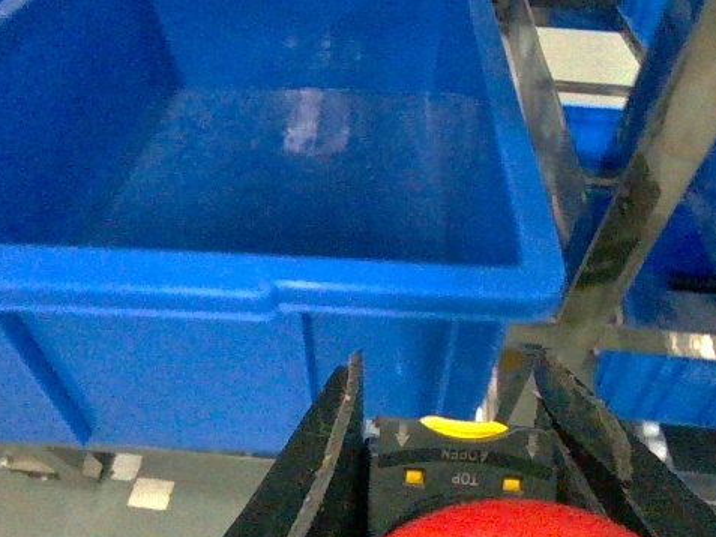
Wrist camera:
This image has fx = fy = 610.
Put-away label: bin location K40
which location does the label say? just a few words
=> Location K40
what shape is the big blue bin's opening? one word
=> Rectangular
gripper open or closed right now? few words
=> Open, fingers apart
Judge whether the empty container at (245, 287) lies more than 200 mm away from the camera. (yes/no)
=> Yes
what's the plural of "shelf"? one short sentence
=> The plural of "shelf" is "shelves".
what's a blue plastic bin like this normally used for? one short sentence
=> It's used for storing and carrying items.
